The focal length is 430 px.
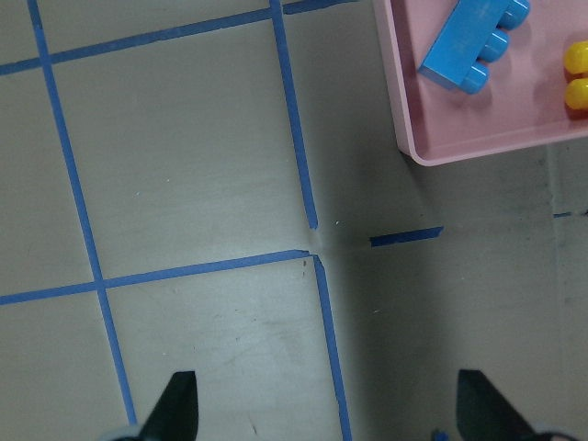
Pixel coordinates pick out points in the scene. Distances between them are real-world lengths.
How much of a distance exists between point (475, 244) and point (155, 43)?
378 millimetres

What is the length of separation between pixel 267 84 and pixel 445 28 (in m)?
0.169

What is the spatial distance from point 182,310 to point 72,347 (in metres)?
0.137

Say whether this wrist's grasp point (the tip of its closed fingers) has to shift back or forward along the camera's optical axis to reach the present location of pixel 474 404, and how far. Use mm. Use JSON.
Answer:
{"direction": "back", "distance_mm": 31}

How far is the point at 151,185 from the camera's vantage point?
1.458ft

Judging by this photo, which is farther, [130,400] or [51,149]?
[130,400]

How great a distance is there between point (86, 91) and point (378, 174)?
1.009 feet

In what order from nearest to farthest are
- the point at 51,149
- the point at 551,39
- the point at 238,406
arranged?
the point at 551,39, the point at 51,149, the point at 238,406

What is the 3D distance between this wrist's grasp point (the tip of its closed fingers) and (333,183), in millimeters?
290

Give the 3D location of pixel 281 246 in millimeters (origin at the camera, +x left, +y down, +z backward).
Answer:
(15, 25, -445)

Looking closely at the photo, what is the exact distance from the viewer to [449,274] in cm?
43.8

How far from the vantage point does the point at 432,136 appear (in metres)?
0.417

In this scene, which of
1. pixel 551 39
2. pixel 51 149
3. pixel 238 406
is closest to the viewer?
pixel 551 39

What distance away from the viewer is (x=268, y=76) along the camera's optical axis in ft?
1.377

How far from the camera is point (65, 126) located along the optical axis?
17.35 inches

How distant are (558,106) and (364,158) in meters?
0.189

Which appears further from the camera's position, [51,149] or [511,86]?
[51,149]

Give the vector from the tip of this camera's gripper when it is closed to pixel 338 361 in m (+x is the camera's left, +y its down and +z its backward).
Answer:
(-0.033, 0.093, -0.301)

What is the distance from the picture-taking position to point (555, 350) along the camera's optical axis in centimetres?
44.4

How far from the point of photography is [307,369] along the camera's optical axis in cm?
46.5

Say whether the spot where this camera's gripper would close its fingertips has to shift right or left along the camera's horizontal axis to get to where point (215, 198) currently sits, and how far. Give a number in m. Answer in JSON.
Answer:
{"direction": "left", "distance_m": 0.096}

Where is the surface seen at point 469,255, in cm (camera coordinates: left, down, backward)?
(-17.7, 3.4, -43.4)

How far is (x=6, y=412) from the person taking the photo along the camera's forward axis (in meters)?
0.498

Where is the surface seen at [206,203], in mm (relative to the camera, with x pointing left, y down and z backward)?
(94, -20, -444)

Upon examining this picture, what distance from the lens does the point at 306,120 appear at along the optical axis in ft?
1.391

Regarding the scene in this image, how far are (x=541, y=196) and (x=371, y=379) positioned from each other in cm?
25.7

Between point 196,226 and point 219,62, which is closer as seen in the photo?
point 219,62
